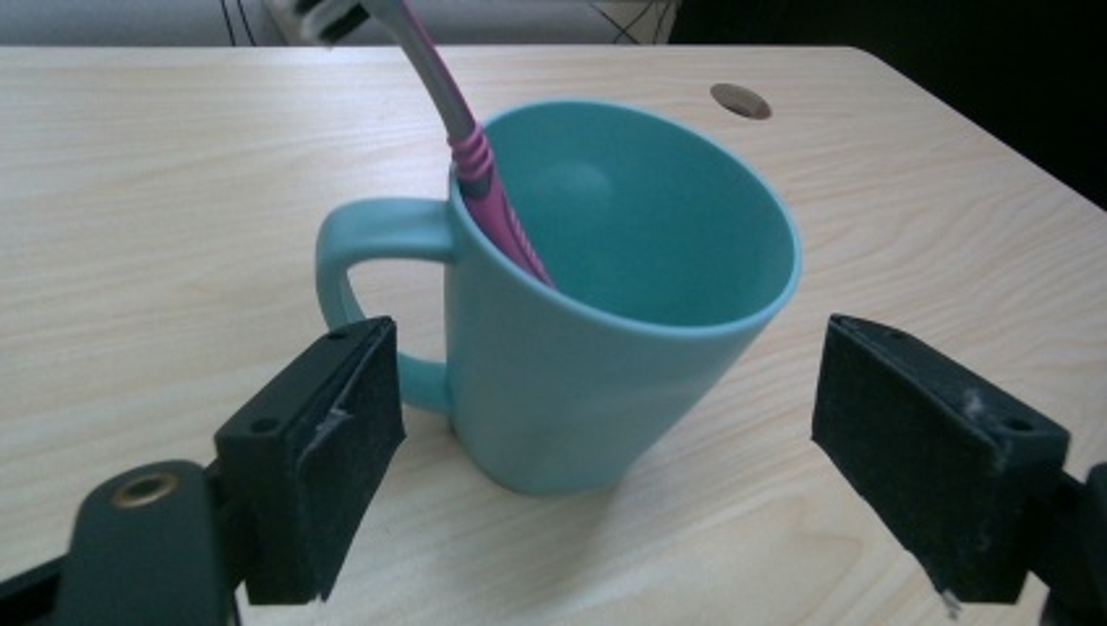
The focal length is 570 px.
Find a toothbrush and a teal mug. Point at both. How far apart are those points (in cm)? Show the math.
Toothbrush: at (479, 183), depth ≈ 12.2 cm
Teal mug: at (586, 358), depth ≈ 11.8 cm
Difference across the image ≈ 4.4 cm
Depth difference = 12.2 - 11.8 = 0.4 cm
Straight-line distance = √(difference across the image² + depth difference²) = √(4.4² + 0.4²) = 4.4 cm
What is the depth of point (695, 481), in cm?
20.5
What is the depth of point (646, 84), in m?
0.406
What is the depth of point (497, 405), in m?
0.150
